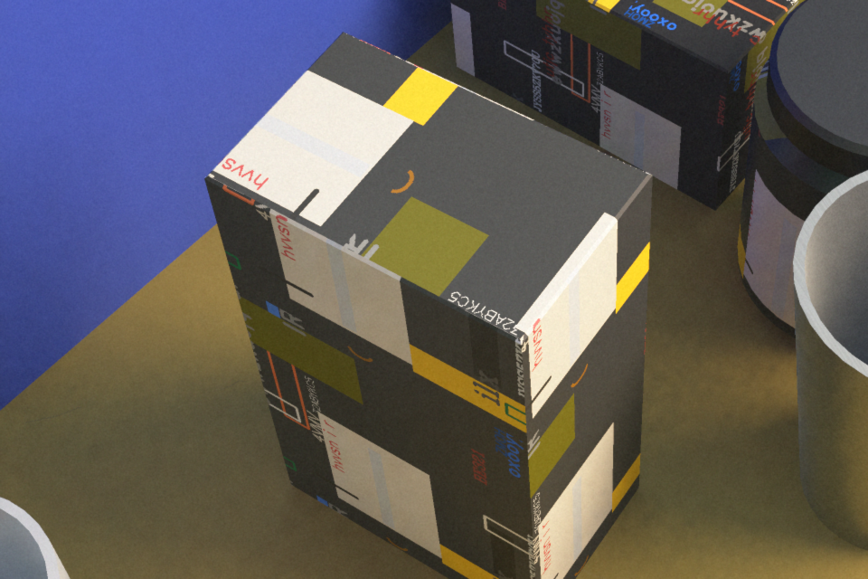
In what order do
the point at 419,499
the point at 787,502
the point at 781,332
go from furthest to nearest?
the point at 781,332
the point at 787,502
the point at 419,499

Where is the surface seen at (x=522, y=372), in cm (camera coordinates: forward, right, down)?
(41.0, 2.1, 1.9)

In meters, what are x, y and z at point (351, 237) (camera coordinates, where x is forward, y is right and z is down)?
(0.421, -0.020, -0.013)

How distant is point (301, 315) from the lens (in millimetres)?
461

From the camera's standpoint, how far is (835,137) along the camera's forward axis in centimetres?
49.8

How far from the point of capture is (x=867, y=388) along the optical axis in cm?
45.0

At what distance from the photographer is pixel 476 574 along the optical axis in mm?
522

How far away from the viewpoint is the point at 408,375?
0.45 metres

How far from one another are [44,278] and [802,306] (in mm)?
249

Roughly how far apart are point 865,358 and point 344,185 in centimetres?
19.8

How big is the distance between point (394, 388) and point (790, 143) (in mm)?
147

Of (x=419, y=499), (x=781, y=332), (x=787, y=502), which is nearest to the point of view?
(x=419, y=499)

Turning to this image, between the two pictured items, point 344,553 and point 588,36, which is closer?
point 344,553

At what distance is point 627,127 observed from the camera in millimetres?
614

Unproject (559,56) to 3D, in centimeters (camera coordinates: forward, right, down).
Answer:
(61.3, 4.4, -8.2)

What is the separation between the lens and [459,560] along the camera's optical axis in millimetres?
522

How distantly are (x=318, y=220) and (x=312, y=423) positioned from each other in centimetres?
10.5

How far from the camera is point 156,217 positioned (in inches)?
23.55

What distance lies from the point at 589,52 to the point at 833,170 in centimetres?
12.1

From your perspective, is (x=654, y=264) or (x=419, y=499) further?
(x=654, y=264)

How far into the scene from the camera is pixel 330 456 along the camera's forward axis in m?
0.52

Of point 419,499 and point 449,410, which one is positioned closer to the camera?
point 449,410

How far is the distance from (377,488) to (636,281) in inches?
4.45
